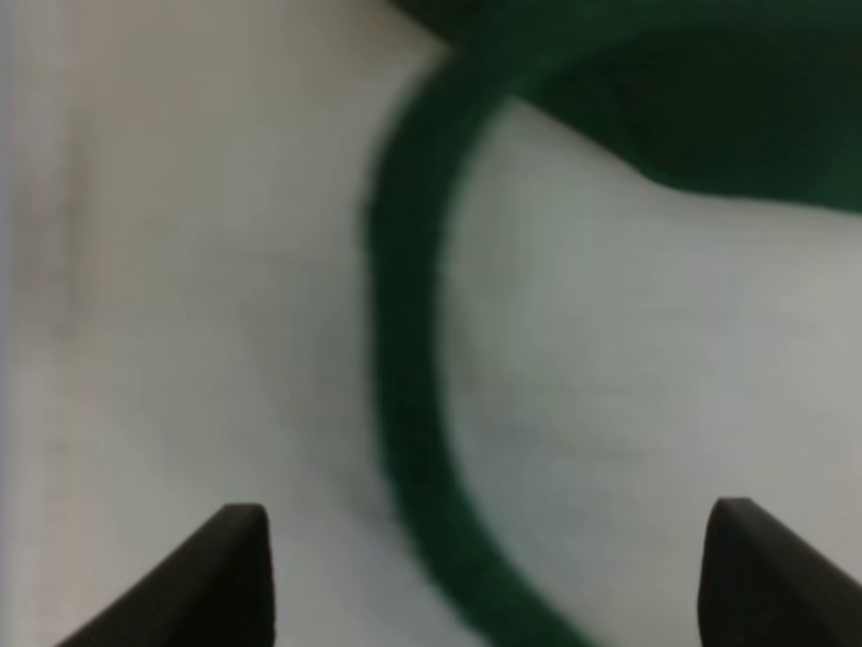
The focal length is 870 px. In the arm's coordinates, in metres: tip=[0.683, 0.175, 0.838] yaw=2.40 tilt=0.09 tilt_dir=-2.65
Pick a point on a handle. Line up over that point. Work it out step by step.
Handle: pixel (413, 363)
Going straight down, the gripper lands at: (460, 337)
Gap right in the picture ≈ -0.012 m
Gap up in the picture ≈ -0.007 m
Picture right, in the arm's axes = (cos(yaw), sin(yaw)) = (cos(2.40), sin(2.40)) = (-0.737, 0.675)
Picture up, in the arm's axes = (-sin(yaw), cos(yaw)) = (-0.675, -0.737)
Move = gap right × picture right + gap up × picture up = -0.012 × (-0.737, 0.675) + (-0.007) × (-0.675, -0.737) = (0.014, -0.003) m
Target = tip + move = (0.683, 0.175) + (0.014, -0.003) = (0.697, 0.172) m
Length of the move = √(0.014² + (-0.003)²) = 0.014 m
Already lined up (within 0.02 m)? 0.014 < 0.02, so yes
